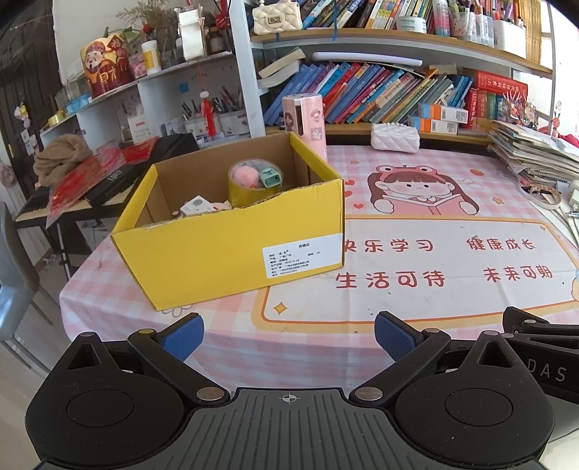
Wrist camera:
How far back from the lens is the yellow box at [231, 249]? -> Its depth is about 0.263 metres.
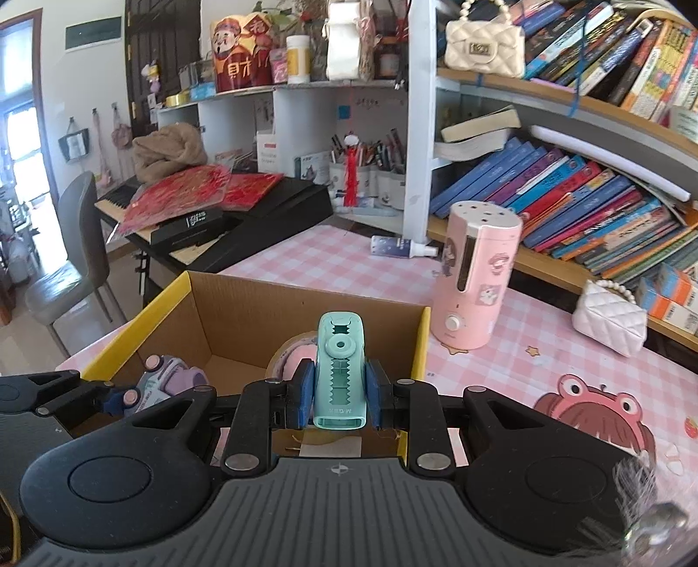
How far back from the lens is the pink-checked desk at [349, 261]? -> Its depth is about 0.544 metres.
